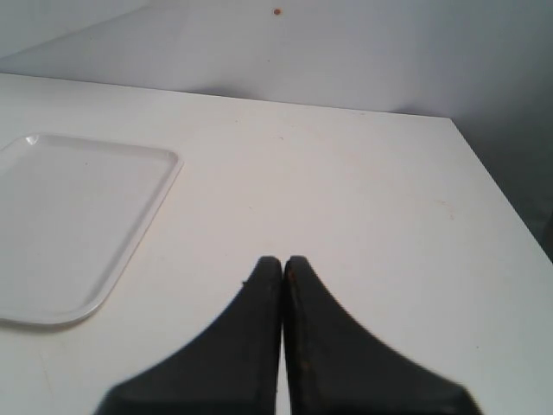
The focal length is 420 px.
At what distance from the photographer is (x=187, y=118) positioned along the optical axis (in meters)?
0.62

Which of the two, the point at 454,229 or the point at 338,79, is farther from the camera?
the point at 338,79

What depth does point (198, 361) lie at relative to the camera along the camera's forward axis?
0.07 meters

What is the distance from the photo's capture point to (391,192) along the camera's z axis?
1.649ft

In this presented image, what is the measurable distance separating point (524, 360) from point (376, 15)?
491mm

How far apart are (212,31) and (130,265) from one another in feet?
1.38

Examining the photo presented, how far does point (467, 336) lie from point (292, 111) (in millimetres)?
436

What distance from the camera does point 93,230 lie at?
398 mm

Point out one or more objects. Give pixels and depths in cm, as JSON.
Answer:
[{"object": "tray", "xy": [70, 217], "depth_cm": 41.0}]

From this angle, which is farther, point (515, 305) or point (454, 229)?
point (454, 229)

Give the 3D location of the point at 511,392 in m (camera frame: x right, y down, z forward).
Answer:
(0.164, 0.140, 0.298)

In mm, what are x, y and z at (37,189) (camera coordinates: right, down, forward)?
(-244, 0, 441)

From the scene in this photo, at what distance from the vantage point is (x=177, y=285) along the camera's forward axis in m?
0.35

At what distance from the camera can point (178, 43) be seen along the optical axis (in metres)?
0.66

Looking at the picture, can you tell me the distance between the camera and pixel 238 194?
0.47 metres

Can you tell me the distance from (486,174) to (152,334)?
1.517 ft

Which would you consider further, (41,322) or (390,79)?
(390,79)

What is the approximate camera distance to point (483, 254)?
42.1cm
